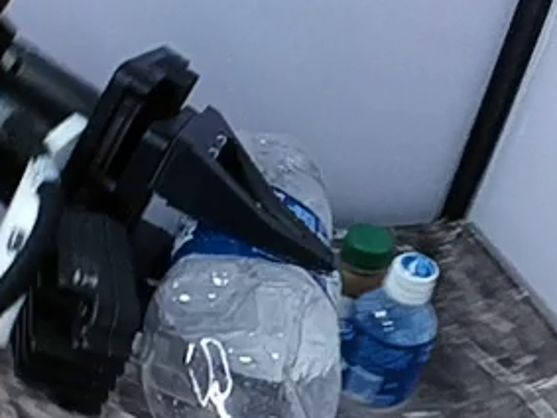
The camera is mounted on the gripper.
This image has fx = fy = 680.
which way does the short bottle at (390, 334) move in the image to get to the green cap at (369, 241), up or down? up
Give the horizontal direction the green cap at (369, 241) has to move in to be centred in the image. left
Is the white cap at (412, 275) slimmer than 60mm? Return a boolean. true
